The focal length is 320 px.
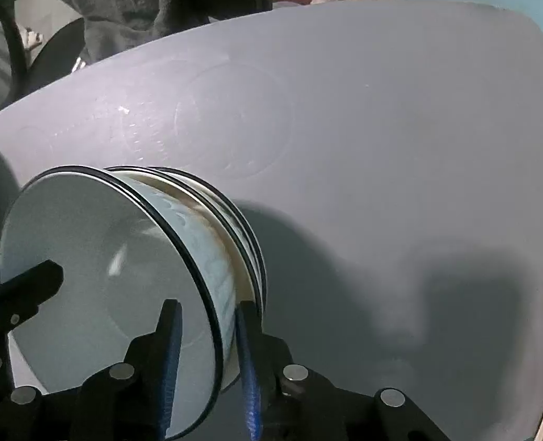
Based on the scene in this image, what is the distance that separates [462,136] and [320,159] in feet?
0.321

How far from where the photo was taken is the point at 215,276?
98mm

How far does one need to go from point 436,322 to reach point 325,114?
5.81 inches

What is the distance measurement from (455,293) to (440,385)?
0.224 ft

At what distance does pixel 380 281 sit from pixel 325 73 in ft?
0.419

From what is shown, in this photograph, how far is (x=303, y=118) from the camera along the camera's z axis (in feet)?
0.601

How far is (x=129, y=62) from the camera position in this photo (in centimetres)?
18.9

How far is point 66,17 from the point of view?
33.53 inches

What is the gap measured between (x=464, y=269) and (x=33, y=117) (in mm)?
334

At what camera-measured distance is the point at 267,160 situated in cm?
18.6

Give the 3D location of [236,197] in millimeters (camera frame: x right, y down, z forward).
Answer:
(-20, -14, 189)

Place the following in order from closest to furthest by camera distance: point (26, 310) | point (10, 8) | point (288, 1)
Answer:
point (26, 310) < point (288, 1) < point (10, 8)

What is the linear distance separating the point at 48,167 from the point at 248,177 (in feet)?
0.503

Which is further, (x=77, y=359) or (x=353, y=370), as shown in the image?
(x=353, y=370)

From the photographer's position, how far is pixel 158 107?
18.9 cm

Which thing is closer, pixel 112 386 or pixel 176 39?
pixel 112 386

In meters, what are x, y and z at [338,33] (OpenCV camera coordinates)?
(0.047, -0.117, 0.178)

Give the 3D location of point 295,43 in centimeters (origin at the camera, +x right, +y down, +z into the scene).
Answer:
(1.9, -10.9, 18.0)

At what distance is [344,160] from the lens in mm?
183

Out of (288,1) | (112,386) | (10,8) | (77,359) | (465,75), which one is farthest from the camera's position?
(10,8)

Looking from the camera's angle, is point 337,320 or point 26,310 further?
point 337,320

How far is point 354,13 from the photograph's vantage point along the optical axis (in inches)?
6.92

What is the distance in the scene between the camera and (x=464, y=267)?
0.596 ft
